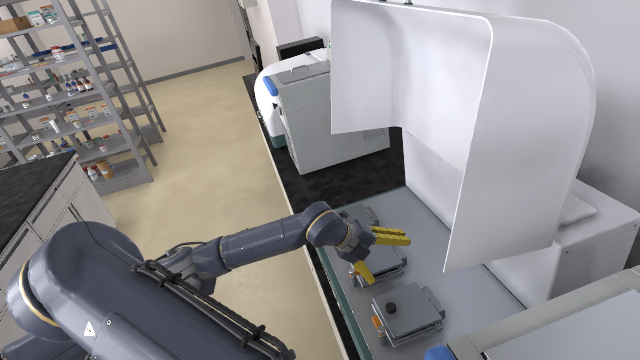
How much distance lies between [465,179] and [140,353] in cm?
44.9

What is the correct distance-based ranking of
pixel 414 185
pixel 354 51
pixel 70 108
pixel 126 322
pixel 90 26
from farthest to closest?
1. pixel 90 26
2. pixel 70 108
3. pixel 414 185
4. pixel 354 51
5. pixel 126 322

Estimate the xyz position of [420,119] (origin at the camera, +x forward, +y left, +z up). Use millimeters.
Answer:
(1062, -303, 182)

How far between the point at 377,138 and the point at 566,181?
118.3cm

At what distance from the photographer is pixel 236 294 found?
2.35m

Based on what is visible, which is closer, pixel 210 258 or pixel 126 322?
pixel 126 322

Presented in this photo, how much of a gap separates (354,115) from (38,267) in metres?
0.96

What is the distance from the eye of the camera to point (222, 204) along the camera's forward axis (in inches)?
130.41

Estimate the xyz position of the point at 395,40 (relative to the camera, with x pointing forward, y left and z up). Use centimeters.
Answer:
(105.5, -22.6, 41.7)

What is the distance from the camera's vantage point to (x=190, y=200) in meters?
3.48

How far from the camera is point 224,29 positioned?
8062 mm

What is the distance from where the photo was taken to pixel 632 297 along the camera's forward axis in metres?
0.44

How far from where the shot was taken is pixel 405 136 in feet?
3.94

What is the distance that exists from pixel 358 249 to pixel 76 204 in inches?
103.70

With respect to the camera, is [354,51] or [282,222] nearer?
[282,222]

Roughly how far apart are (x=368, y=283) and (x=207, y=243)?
44.2 cm

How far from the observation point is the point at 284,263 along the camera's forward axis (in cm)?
251.2

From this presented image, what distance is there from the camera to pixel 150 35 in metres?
7.72

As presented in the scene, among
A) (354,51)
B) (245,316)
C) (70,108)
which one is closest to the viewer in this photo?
(354,51)

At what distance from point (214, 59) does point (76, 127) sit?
5289mm

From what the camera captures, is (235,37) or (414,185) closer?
(414,185)

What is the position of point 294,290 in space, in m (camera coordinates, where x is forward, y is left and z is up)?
(2.290, 0.166, -0.718)

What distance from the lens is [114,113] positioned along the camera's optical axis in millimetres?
3525
